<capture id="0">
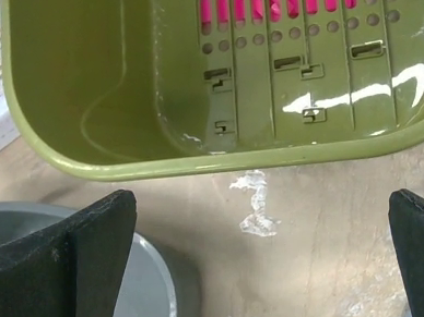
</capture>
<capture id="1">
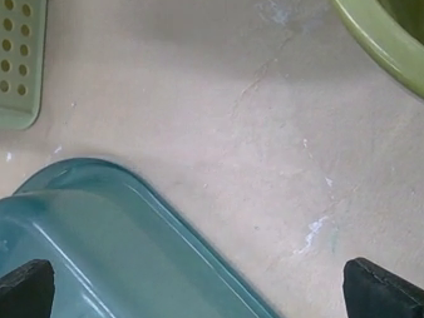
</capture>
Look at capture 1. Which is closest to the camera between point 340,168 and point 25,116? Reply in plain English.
Looking at point 340,168 and point 25,116, the camera sits closer to point 340,168.
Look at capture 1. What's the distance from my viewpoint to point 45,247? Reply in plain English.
As far as I can tell, point 45,247 is 10.7 inches from the camera.
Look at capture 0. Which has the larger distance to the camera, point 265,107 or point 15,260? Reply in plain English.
Between point 265,107 and point 15,260, the greater distance from the camera belongs to point 265,107.
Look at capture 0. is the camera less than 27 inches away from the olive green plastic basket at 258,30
yes
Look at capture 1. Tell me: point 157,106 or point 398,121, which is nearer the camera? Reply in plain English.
Of the two, point 157,106 and point 398,121, the one nearest the camera is point 398,121.
